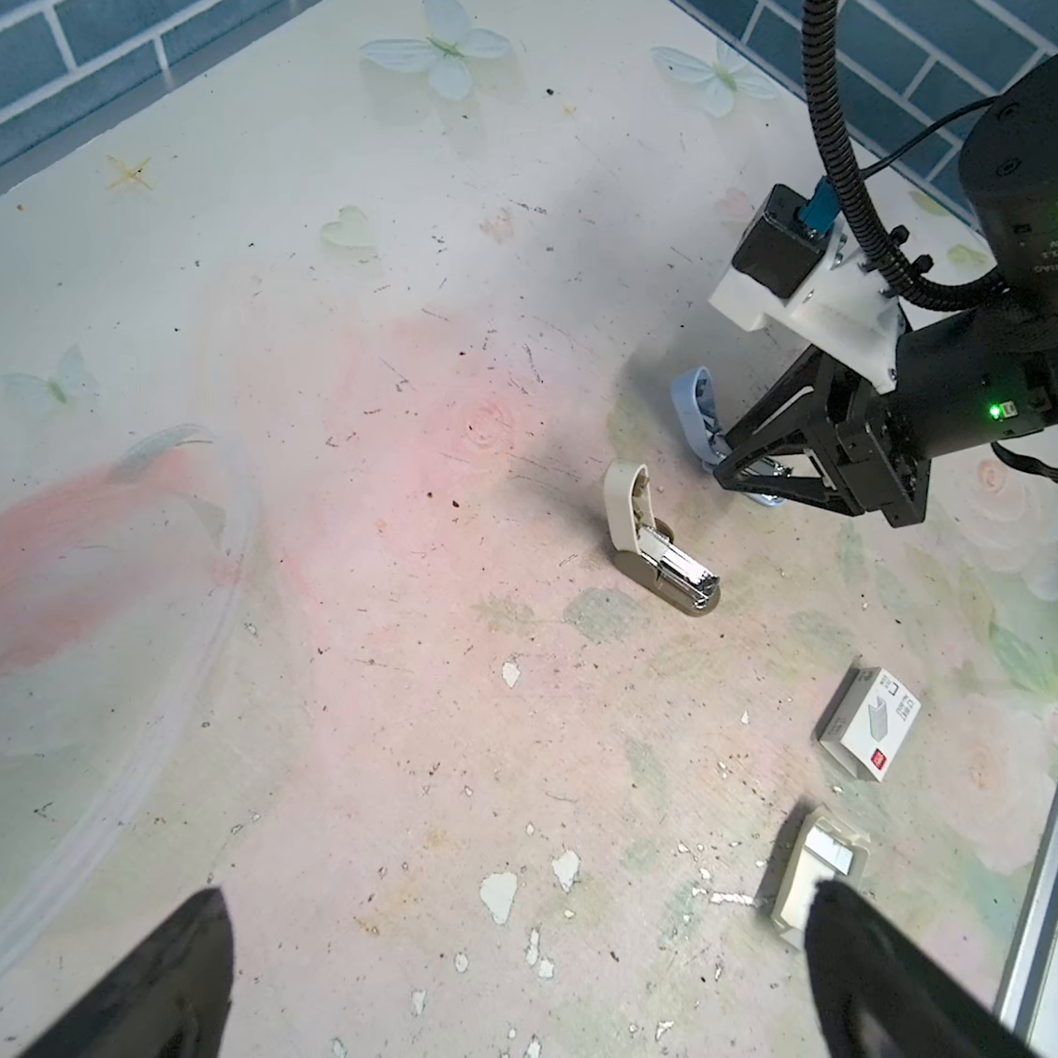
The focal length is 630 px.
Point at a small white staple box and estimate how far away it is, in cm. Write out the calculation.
Pixel: (872, 721)
Edges: (846, 767), (897, 678)
Span in the image = sqrt((897 - 846)^2 + (767 - 678)^2) = 103 px
Actual span ≈ 5.8 cm
Distance from the camera = focal length * actual span / span in the image = 630 * 5.8 / 103 = 35.5 cm
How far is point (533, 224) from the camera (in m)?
0.446
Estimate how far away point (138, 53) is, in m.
0.429
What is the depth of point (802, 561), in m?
0.400
